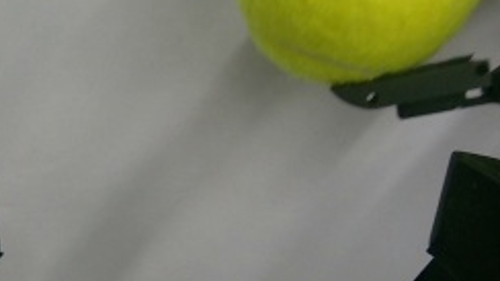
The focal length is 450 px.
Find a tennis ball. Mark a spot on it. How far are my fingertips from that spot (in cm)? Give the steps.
Where the fingertips would meet: pixel (235, 218), depth ≈ 11.2 cm
Tennis ball: pixel (353, 11), depth ≈ 10.2 cm
Forward = object depth - fingertip depth = 10.2 - 11.2 = -1.0 cm
Right of the fingertips ≈ 2.6 cm
Down from the fingertips ≈ -4.8 cm
Total distance = √(forward² + right² + down²) = √((-1.0)² + 2.6² + (-4.8)²) = 5.5 cm
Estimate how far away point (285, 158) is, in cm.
19.6
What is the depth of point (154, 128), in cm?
19.0
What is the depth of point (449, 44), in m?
0.195
